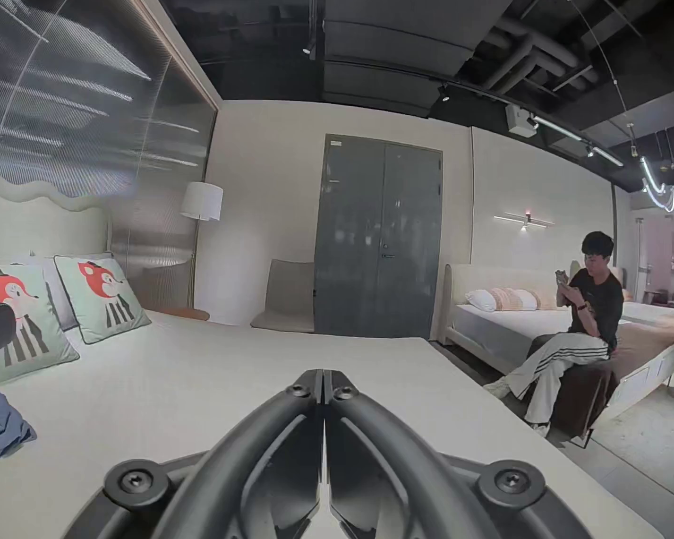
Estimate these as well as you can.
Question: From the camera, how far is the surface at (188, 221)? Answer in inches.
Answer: 101.9 in

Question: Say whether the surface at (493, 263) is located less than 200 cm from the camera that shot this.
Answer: no

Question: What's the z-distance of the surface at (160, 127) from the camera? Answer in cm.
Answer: 174.7 cm

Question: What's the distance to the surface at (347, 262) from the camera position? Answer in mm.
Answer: 2974 mm

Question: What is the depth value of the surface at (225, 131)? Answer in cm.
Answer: 277.5 cm

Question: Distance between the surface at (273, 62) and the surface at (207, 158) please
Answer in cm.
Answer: 156.7 cm

